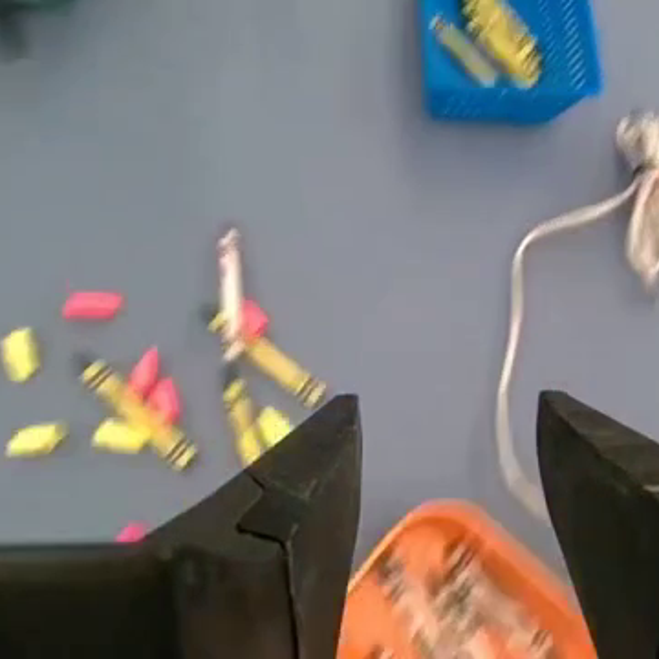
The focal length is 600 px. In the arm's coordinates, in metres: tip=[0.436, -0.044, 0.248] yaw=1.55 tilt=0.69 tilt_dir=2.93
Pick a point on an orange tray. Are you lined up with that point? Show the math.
Orange tray: pixel (442, 524)
Spot straight below the gripper: (343, 493)
Offset right in the image ≈ 0.055 m
Offset up in the image ≈ -0.017 m
Image right, in the arm's axes = (cos(yaw), sin(yaw)) = (cos(1.55), sin(1.55)) = (0.021, 1.000)
Image up, in the arm's axes = (-sin(yaw), cos(yaw)) = (-1.000, 0.021)
Move = offset right × image right + offset up × image up = 0.055 × (0.021, 1.000) + (-0.017) × (-1.000, 0.021) = (0.018, 0.055) m
Target = tip + move = (0.436, -0.044) + (0.018, 0.055) = (0.454, 0.011) m
Distance to move = √(0.018² + 0.055²) = 0.058 m
Lined up (within 0.02 m)? 0.058 ≥ 0.02, so no
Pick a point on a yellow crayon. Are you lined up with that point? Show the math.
Yellow crayon: pixel (101, 378)
Spot straight below the gripper: (343, 493)
Offset right in the image ≈ -0.137 m
Offset up in the image ≈ 0.060 m
Image right, in the arm's axes = (cos(yaw), sin(yaw)) = (cos(1.55), sin(1.55)) = (0.021, 1.000)
Image up, in the arm's axes = (-sin(yaw), cos(yaw)) = (-1.000, 0.021)
Move = offset right × image right + offset up × image up = -0.137 × (0.021, 1.000) + 0.060 × (-1.000, 0.021) = (-0.063, -0.136) m
Target = tip + move = (0.436, -0.044) + (-0.063, -0.136) = (0.373, -0.180) m
Distance to move = √((-0.063)² + (-0.136)²) = 0.150 m
Lined up (within 0.02 m)? 0.150 ≥ 0.02, so no
